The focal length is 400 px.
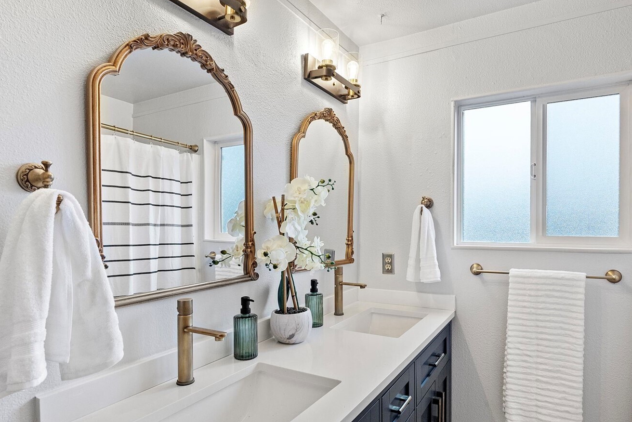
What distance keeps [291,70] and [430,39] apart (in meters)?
0.86

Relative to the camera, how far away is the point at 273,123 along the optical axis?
162cm

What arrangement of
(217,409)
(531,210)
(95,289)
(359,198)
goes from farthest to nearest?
(359,198), (531,210), (217,409), (95,289)

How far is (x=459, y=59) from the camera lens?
2.02 metres

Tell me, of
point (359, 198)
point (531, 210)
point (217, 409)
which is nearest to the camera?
point (217, 409)

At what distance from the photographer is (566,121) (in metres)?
1.85

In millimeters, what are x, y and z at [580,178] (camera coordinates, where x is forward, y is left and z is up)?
(1802, -1238, 152)

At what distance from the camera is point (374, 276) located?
88.4 inches

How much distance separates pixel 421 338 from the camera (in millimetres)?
1535

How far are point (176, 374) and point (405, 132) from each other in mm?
1609

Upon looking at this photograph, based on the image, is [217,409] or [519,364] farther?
[519,364]

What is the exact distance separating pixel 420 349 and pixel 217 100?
114 centimetres

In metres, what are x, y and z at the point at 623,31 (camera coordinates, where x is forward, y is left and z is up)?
(1.66, -1.33, 0.78)

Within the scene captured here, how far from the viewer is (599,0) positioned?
5.60 feet

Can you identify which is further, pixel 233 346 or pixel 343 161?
pixel 343 161

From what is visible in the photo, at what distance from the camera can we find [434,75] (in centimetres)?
209

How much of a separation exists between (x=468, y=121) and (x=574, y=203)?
0.66m

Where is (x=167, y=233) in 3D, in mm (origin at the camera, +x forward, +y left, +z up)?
(1187, 431, -66)

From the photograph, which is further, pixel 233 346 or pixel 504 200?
pixel 504 200

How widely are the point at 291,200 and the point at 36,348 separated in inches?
34.1

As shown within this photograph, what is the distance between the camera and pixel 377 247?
2.24 metres

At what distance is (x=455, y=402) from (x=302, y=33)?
6.41 ft

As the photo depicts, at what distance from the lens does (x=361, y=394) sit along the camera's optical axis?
1036 millimetres
